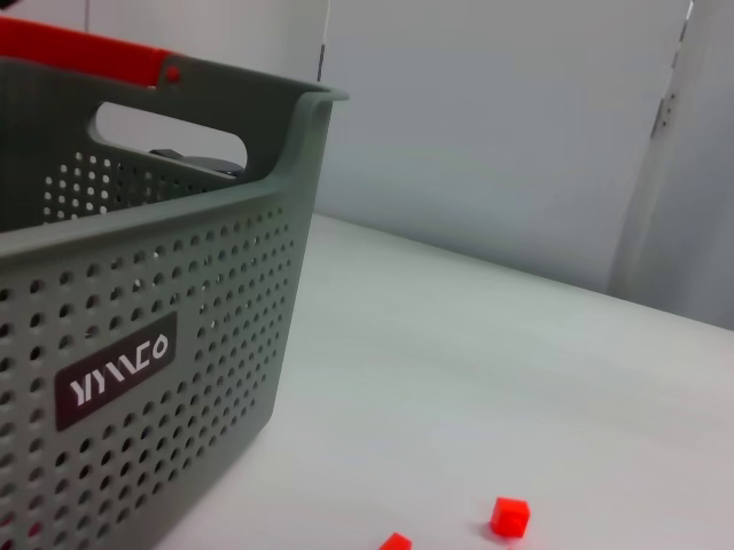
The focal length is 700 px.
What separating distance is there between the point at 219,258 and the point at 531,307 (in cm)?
48.3

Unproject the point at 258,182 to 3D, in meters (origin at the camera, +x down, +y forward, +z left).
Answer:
(-0.040, 0.289, 0.042)

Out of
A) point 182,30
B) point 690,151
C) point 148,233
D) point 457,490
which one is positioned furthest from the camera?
point 690,151

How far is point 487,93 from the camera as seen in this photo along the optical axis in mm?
819

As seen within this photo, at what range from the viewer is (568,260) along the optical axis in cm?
85.1

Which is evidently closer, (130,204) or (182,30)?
(130,204)

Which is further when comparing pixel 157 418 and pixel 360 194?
pixel 360 194

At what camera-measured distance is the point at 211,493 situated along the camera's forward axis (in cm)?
34.4

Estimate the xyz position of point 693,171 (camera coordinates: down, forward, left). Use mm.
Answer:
(-122, 788, -373)

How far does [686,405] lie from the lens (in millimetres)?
549

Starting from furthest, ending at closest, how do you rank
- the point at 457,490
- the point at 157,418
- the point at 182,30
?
the point at 182,30
the point at 457,490
the point at 157,418

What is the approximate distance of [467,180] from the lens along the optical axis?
855mm

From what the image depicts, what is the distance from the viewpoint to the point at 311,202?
35.8 cm

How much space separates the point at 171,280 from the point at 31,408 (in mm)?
64

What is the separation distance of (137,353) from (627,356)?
1.634 ft

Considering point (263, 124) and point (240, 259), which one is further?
point (263, 124)

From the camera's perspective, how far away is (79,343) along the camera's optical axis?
0.701 feet

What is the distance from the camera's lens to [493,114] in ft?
2.702

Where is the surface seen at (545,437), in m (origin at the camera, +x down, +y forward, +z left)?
(0.103, 0.458, -0.121)

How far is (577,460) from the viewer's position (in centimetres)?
43.8

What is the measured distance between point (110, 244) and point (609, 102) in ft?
2.302

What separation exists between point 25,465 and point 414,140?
0.708 metres

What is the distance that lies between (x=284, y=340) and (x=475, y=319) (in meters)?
0.300
